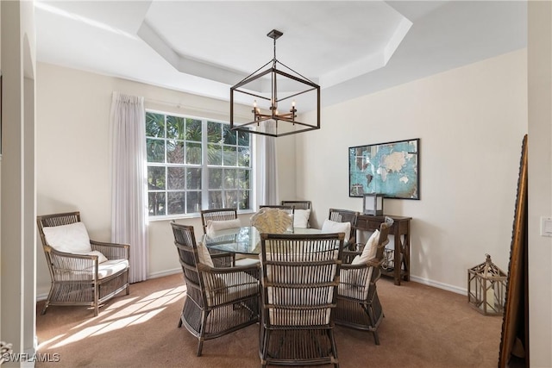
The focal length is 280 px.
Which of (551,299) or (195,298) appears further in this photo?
(195,298)

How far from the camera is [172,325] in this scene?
8.91ft

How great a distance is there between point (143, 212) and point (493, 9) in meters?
4.39

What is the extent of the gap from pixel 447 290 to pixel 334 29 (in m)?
3.41

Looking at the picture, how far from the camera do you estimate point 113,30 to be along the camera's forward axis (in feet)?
8.59

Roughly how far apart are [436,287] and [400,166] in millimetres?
1671

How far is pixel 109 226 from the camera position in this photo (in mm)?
3783

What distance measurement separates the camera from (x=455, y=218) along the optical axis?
11.6ft

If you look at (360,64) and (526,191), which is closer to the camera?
(526,191)

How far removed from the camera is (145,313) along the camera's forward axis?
2975mm

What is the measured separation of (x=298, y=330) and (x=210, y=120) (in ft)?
11.9

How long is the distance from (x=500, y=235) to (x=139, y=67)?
4666mm

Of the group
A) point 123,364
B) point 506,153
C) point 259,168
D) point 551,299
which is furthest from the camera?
point 259,168

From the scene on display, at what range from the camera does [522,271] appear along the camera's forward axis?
1862mm

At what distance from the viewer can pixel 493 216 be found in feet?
10.5

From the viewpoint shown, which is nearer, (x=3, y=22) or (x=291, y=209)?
(x=3, y=22)

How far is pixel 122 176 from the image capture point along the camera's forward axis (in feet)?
12.5

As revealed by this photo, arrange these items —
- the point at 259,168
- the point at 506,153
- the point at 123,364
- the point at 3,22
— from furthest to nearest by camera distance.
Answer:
the point at 259,168 → the point at 506,153 → the point at 123,364 → the point at 3,22

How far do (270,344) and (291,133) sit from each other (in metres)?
2.01

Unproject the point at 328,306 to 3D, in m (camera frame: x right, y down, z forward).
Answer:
(0.37, 0.87, 2.00)

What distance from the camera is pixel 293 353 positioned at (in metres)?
2.09

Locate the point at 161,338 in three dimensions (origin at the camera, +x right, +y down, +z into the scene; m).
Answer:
(-1.01, 1.36, 2.49)

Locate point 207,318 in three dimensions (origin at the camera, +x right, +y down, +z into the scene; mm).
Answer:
(-574, 1126, 2367)
